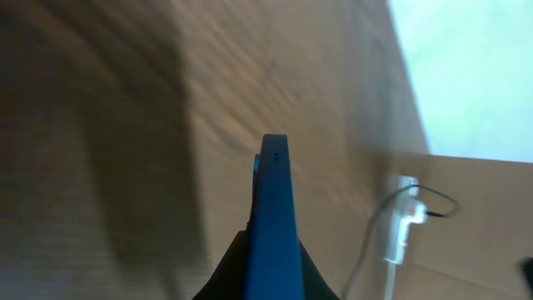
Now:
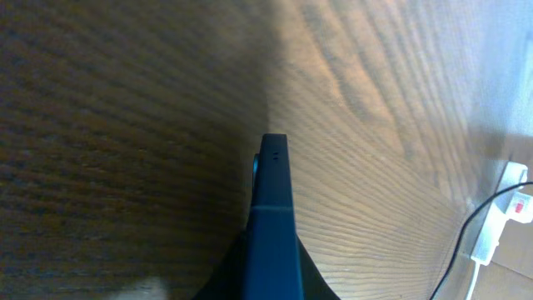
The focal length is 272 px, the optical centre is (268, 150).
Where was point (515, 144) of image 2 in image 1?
[404, 161]
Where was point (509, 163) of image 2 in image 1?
[401, 176]
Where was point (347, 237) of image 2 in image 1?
hidden
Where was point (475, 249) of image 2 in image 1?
[388, 251]
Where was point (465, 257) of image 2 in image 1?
[378, 258]
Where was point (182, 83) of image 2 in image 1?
[99, 137]
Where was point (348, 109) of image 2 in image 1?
[225, 144]
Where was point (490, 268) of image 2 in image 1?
[412, 270]
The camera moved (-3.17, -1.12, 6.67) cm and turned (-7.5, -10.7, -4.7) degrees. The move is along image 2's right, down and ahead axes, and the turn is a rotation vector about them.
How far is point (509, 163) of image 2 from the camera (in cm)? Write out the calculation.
Same point in image 1: (401, 176)
Lens distortion: small
Corrected for the turn = (401, 176) rotated by (7.5, 10.7, 4.7) degrees = (468, 155)
Shift in x = 468 − 509 = -41 px
Pixels from centre = 468 − 268 = 200 px
Depth = (focal length × move right − pixels from centre × move ahead) ÷ shift = (272 × (-3.17) − 200 × 6.67) ÷ (-41) = (-862.24 − 1334) ÷ (-41) = -2196.24 ÷ (-41) = 53.6 cm
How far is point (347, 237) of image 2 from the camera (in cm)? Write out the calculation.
Same point in image 1: hidden, so can't triangulate
Depth ≈ 16.4 cm
